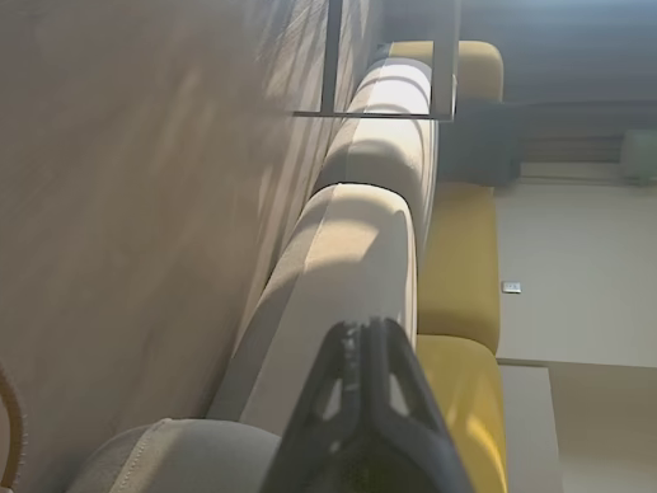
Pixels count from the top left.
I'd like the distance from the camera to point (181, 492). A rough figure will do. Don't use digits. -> seventy-one centimetres
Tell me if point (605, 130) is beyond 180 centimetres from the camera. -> yes
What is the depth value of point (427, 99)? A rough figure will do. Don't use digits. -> two hundred forty-four centimetres
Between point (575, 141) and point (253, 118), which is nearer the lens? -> point (253, 118)
